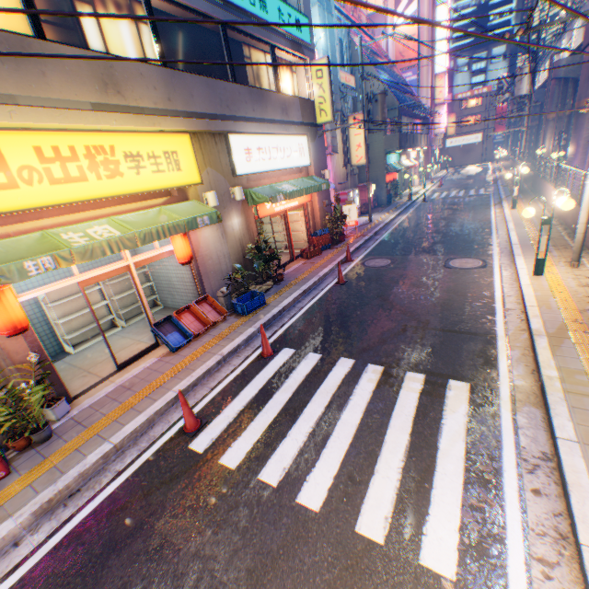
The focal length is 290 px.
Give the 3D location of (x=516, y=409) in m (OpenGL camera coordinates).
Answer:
(3.56, -1.85, -4.72)

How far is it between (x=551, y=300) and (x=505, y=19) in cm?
9711

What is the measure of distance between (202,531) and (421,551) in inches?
104

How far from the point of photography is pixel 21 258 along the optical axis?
16.7 ft

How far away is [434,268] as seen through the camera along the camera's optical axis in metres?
10.9

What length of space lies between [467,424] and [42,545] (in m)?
6.27

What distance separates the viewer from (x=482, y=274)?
31.9 feet

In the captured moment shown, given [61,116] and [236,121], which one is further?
[236,121]

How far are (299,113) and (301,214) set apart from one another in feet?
14.2

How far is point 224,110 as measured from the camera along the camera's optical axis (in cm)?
919

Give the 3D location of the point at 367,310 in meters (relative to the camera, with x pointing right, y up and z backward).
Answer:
(2.15, -0.47, -8.67)

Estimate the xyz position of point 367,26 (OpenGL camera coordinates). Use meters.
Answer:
(1.22, 4.47, -4.90)

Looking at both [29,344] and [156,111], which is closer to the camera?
[29,344]

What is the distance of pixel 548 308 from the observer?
22.6 ft

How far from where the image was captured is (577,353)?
17.6 ft

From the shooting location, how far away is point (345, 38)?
20.5 meters

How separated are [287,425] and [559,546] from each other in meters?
3.59

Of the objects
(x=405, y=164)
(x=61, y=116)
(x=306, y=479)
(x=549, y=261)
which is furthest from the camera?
(x=405, y=164)

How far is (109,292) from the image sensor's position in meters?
9.70

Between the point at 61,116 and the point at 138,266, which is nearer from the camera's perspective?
the point at 61,116

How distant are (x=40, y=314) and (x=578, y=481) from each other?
11.7 m

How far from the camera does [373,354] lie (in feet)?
21.9

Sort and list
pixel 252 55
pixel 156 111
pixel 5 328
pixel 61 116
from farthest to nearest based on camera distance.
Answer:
pixel 252 55
pixel 156 111
pixel 61 116
pixel 5 328
